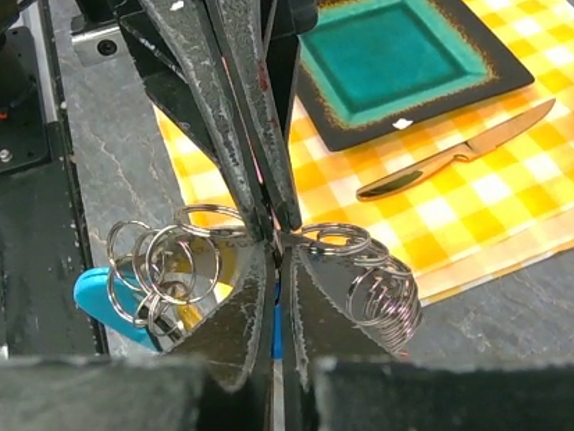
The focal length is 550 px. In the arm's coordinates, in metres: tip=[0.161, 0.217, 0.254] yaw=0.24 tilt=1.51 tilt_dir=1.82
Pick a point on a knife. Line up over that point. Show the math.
Knife: pixel (510, 128)
Spot straight below the gripper: (281, 262)
Error right in the picture ≈ 0.193 m
Error up in the picture ≈ 0.254 m
Picture right, in the arm's axes = (cos(yaw), sin(yaw)) = (cos(0.24), sin(0.24)) = (0.971, 0.238)
Picture up, in the arm's axes = (-sin(yaw), cos(yaw)) = (-0.238, 0.971)
Move = error right · picture right + error up · picture up = 0.193 · (0.971, 0.238) + 0.254 · (-0.238, 0.971) = (0.127, 0.293) m
Target = tip + move = (0.161, 0.217) + (0.127, 0.293) = (0.288, 0.510) m
Length of the move = √(0.127² + 0.293²) = 0.319 m
Lined up already (within 0.02 m)? 0.319 ≥ 0.02, so no
